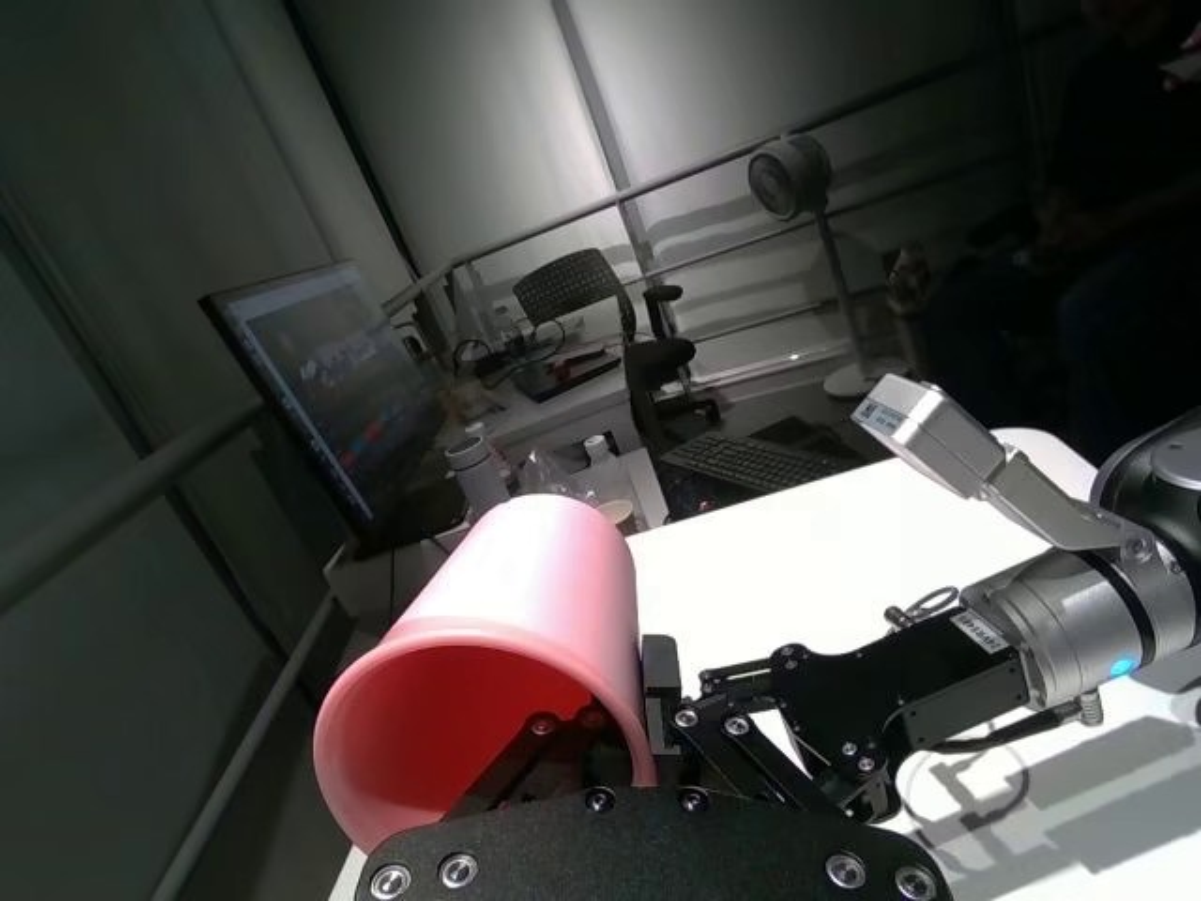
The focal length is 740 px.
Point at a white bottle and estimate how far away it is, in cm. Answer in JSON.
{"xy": [607, 473], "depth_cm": 115.2}
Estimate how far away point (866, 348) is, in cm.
313.1
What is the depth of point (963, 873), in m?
0.35
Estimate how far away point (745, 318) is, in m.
3.28
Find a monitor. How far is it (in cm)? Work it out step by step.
Pixel: (319, 348)
Edges: (279, 281), (445, 524)
Size in pixels = sqrt((445 - 279)^2 + (524 - 281)^2) = 294 px
Actual size: about 46.5 cm
Depth = focal length * actual size / size in pixels = 740 * 46.5 / 294 = 117.0 cm
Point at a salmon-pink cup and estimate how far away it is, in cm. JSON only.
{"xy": [447, 667], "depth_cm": 18.7}
